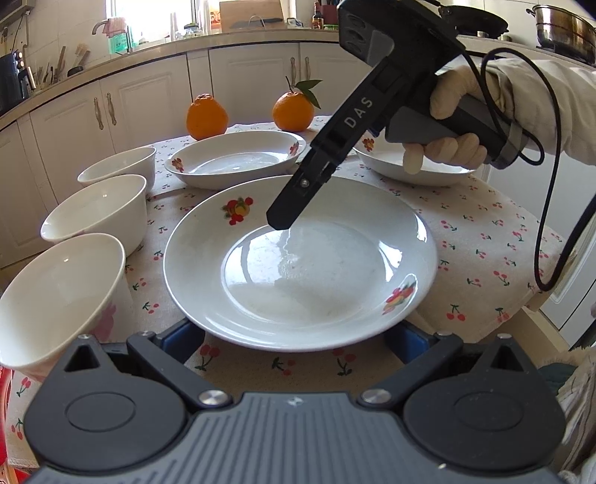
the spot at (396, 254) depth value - 7.1 in.
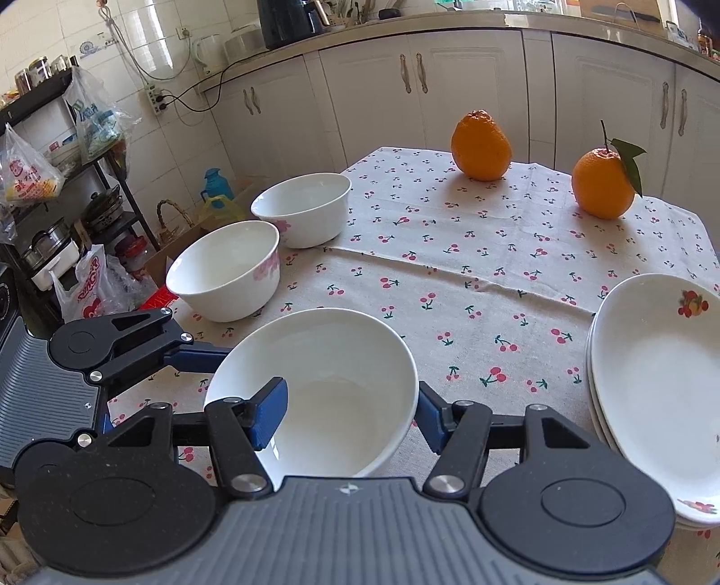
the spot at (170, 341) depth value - 6.9 in.
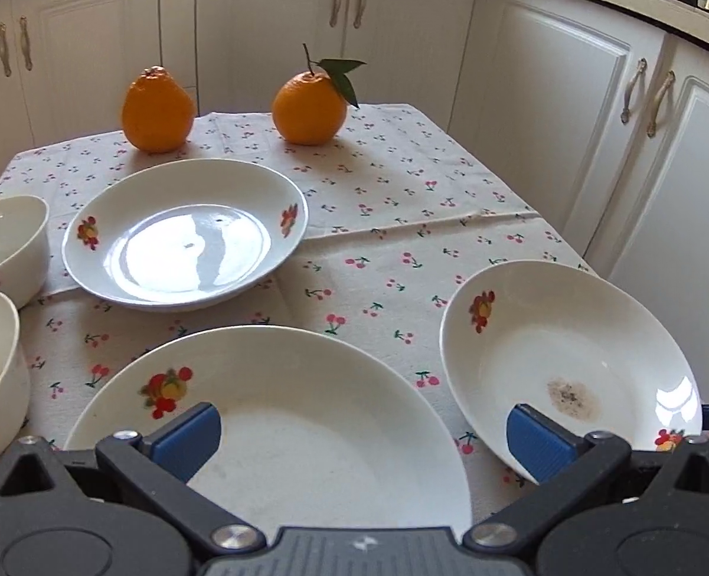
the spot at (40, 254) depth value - 9.6 in.
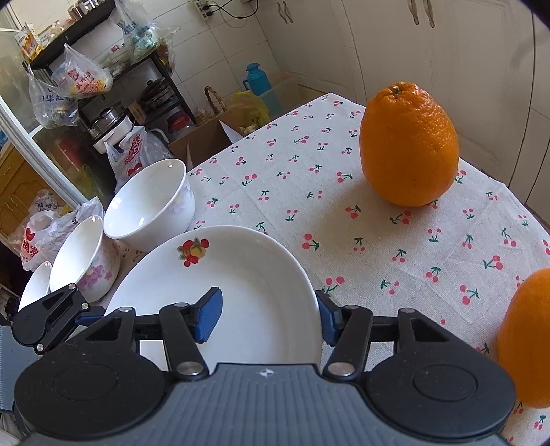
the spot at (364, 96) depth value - 39.8 in.
